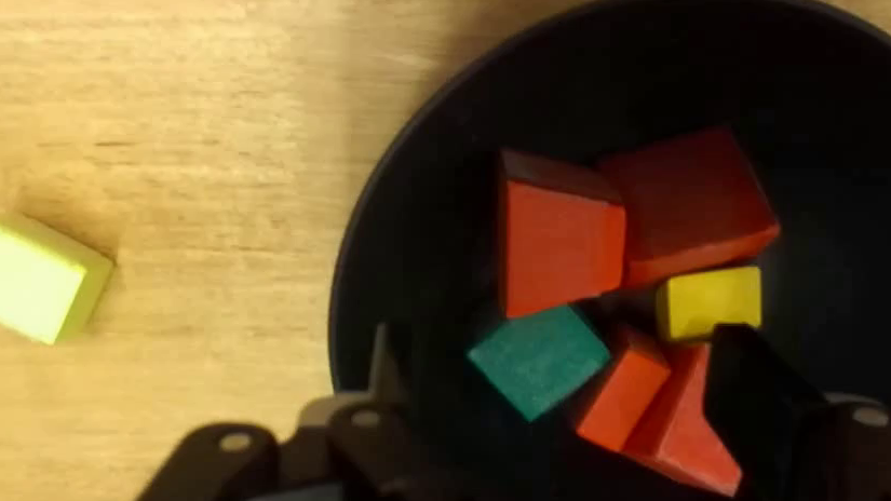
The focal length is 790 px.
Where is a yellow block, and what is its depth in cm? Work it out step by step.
Pixel: (19, 282)
Edges: (4, 326), (53, 228)
Size in the image = √((53 − 4)² + (326 − 228)²) = 110 px
Actual size ≈ 3.3 cm
Distance from the camera = focal length × actual size / size in the image = 790 × 3.3 / 110 = 23.7 cm
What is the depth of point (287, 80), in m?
0.244
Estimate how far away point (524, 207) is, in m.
0.205
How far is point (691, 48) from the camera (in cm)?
20.6
